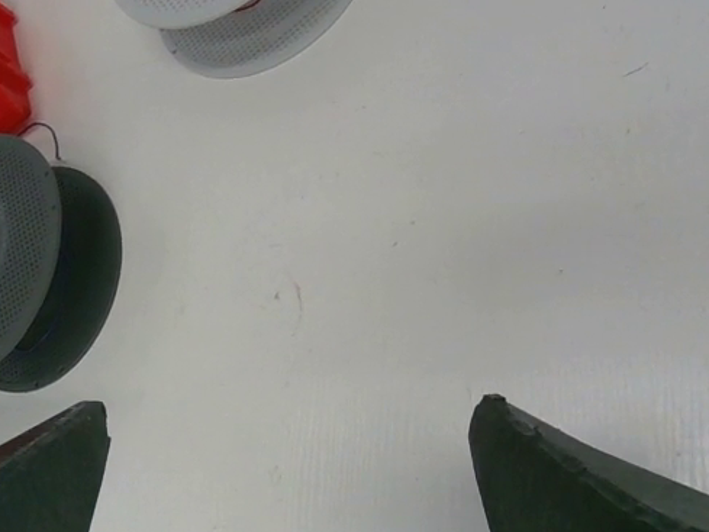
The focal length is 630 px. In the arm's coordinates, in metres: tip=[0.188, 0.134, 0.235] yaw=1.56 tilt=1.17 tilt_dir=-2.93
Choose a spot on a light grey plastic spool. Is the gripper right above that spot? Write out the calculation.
Light grey plastic spool: at (229, 48)
Going straight down, the gripper lands at: (470, 445)
Offset right in the image ≈ -0.155 m
Offset up in the image ≈ 0.299 m
Image right, in the arm's axes = (cos(yaw), sin(yaw)) = (cos(1.56), sin(1.56)) = (0.011, 1.000)
Image up, in the arm's axes = (-sin(yaw), cos(yaw)) = (-1.000, 0.011)
Move = offset right × image right + offset up × image up = -0.155 × (0.011, 1.000) + 0.299 × (-1.000, 0.011) = (-0.301, -0.152) m
Goal = tip + move = (0.188, 0.134) + (-0.301, -0.152) = (-0.113, -0.018) m
Length of the move = √((-0.301)² + (-0.152)²) = 0.337 m
Lined up (within 0.02 m)? 0.337 ≥ 0.02, so no
